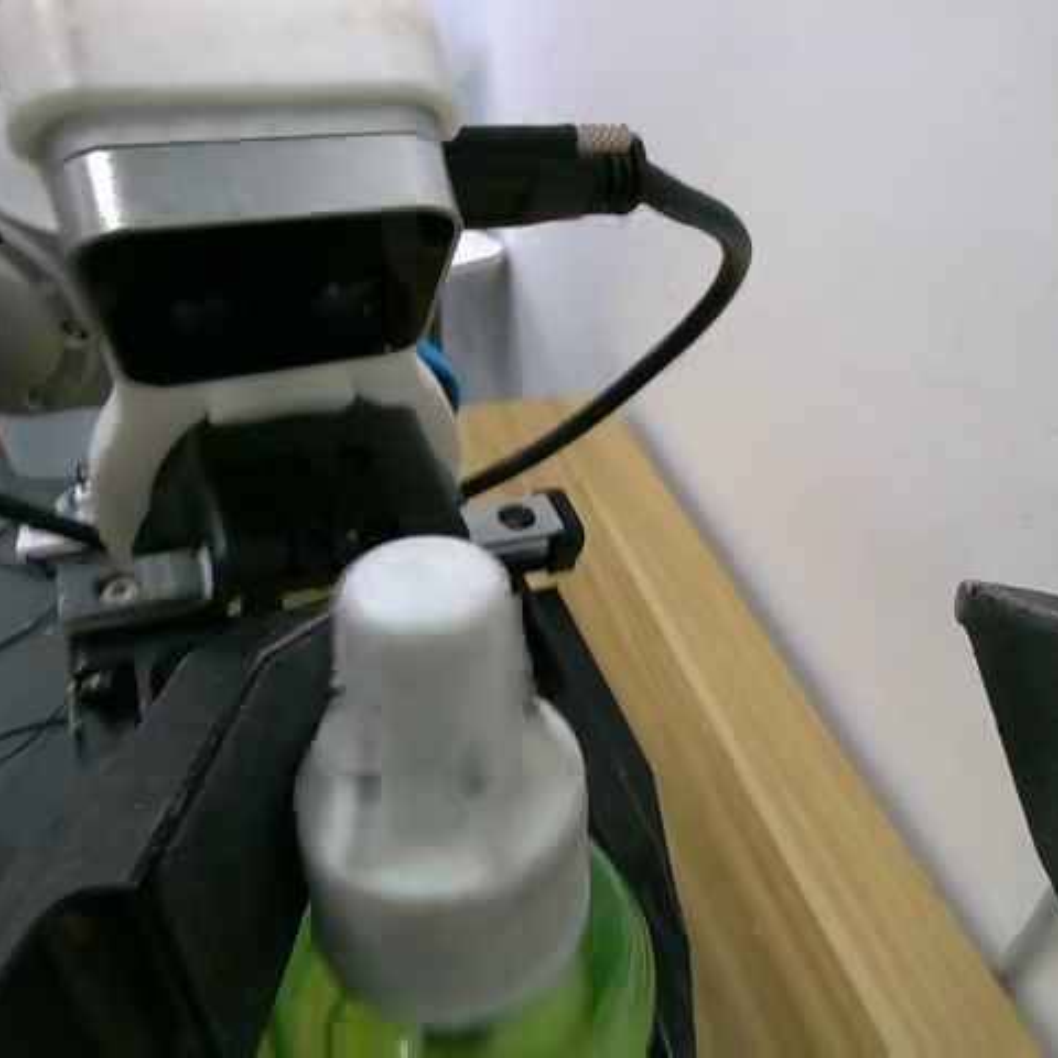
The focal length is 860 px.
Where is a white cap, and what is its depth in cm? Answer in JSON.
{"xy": [430, 776], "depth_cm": 7.2}
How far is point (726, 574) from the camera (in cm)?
49.0
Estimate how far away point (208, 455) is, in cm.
12.6
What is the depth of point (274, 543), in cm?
12.0
